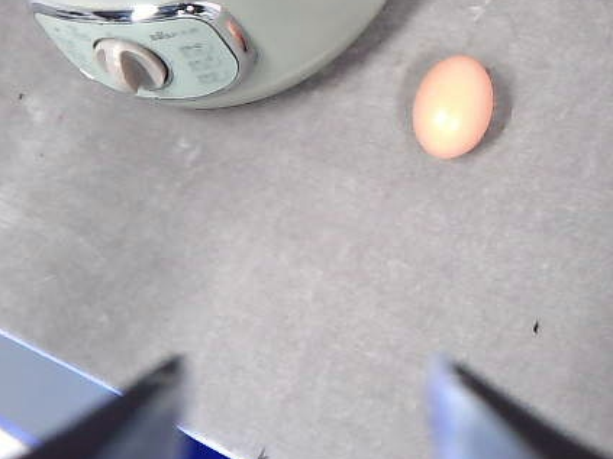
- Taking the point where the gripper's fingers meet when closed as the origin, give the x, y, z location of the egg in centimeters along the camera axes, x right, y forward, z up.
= (7.6, 21.7, 10.0)
